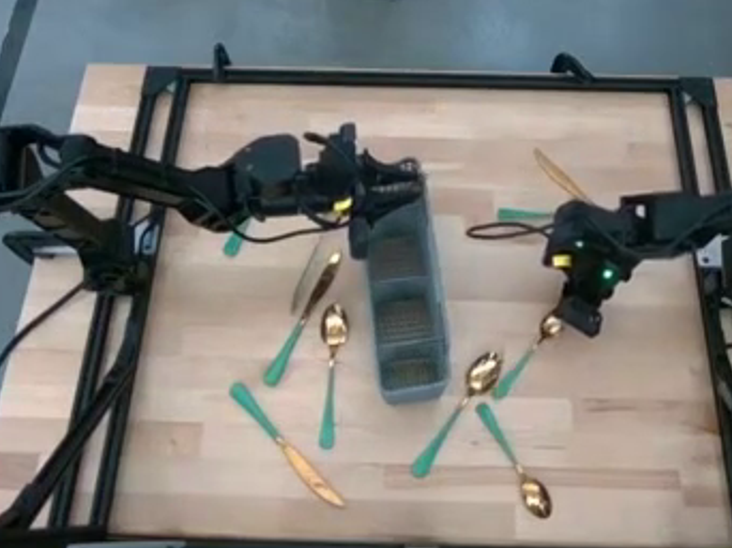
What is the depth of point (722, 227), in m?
0.791
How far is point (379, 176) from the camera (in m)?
0.895
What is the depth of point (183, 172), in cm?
80.3
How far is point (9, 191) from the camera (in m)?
0.685
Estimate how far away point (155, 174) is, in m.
0.771
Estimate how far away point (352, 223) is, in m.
0.824
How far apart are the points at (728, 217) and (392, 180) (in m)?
0.408
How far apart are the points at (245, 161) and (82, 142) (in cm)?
16.8
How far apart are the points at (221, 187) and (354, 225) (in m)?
0.170
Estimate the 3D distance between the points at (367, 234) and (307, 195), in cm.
9.5
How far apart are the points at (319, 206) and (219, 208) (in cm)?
12.1
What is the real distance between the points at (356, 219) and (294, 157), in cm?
10.8
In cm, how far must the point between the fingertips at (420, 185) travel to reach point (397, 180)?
3.3
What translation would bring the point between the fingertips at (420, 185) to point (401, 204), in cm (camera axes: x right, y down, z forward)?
-2.5, 2.5, -1.2
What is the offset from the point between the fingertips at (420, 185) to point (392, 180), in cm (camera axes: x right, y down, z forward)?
-3.7, -0.6, 0.9
